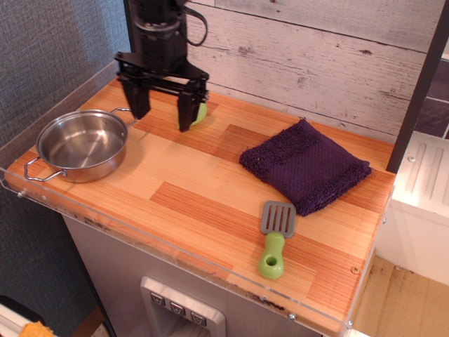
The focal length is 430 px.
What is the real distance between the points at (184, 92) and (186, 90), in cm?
0.3
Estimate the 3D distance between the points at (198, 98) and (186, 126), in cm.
3.4
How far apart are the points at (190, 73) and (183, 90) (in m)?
0.018
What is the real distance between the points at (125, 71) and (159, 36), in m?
0.066
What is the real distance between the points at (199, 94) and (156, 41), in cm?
6.3
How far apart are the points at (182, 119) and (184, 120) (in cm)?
0.2
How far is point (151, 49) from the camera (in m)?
0.398
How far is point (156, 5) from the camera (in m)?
0.370
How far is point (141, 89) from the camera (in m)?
0.455
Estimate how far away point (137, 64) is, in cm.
41.9
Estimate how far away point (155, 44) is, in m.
0.394
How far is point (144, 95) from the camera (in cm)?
46.0
